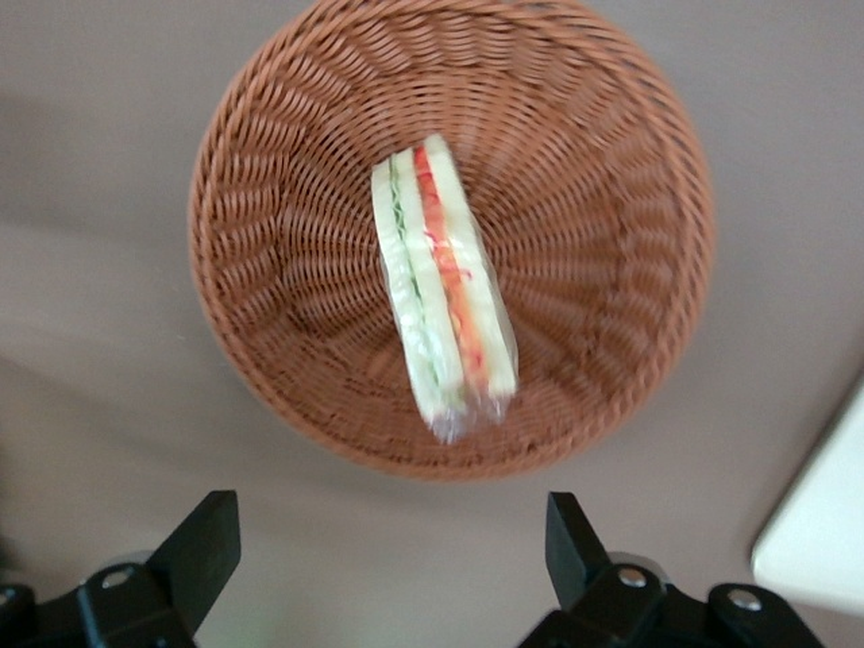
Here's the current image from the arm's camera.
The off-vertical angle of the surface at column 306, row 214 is 86°.
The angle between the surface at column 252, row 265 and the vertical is 30°.
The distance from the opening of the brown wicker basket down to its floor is 0.05 m.
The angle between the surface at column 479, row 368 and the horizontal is 35°.
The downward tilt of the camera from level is 66°.
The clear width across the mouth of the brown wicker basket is 0.28 m.
